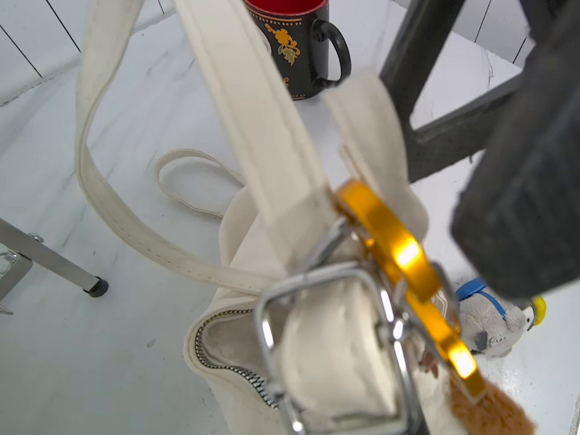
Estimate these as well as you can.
Q: Depth to point (189, 213), please.
A: About 15.1 in.
Q: How far away does point (54, 357) sit from the point where this was shot?
A: About 12.8 in.
Q: Between point (84, 377) and point (508, 333), which is further from where the shot was taken?
A: Point (84, 377).
Q: Find the depth of point (555, 377).
A: About 10.7 in.
Q: Kindly provide the distance between point (135, 384) and point (84, 377).
A: About 1.6 in.
Q: If I'm looking through this camera, how far away is point (505, 385)?
A: About 10.8 in.
Q: Camera distance of point (135, 384)?
A: About 12.2 in.
